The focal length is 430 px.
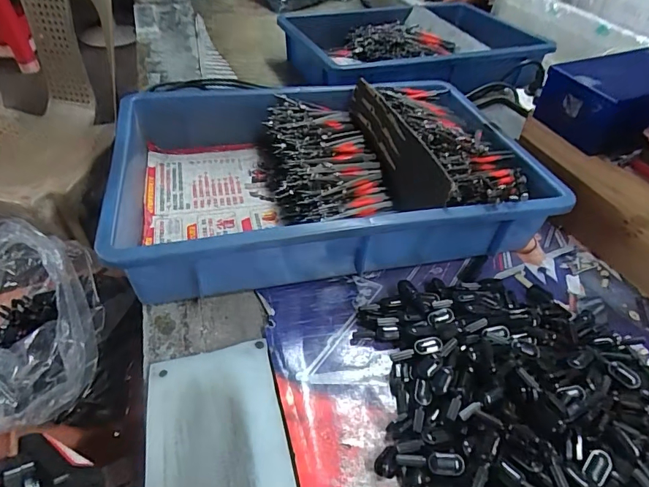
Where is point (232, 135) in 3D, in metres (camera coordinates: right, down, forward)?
(-0.127, -0.148, 0.582)

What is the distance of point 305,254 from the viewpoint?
1.235 feet

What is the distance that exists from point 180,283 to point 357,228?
0.158 meters

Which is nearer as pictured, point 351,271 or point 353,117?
point 351,271

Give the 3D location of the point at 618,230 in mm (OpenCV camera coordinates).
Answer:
(312, -14, 456)

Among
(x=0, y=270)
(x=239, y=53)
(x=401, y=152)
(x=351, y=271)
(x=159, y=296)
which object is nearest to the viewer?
(x=159, y=296)

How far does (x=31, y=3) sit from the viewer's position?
1078mm

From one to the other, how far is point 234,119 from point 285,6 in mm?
777

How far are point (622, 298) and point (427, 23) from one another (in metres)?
0.726

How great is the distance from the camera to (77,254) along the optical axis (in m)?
0.528

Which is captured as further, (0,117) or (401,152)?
(0,117)

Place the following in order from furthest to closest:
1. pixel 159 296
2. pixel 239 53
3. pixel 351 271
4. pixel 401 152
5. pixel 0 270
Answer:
1. pixel 239 53
2. pixel 0 270
3. pixel 401 152
4. pixel 351 271
5. pixel 159 296

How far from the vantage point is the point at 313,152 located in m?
0.470

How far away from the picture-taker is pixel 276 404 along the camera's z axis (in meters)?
0.315

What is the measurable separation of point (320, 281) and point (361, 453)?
0.163 metres

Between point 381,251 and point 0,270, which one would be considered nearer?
point 381,251

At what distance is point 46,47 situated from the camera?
3.650ft

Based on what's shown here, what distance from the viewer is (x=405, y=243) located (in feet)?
1.327

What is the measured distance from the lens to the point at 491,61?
2.341 ft

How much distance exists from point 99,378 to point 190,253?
0.285 m

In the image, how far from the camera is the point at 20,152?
108.8 cm

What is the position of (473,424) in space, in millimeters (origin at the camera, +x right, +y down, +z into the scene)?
(103, 125, 295)

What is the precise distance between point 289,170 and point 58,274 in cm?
27.9
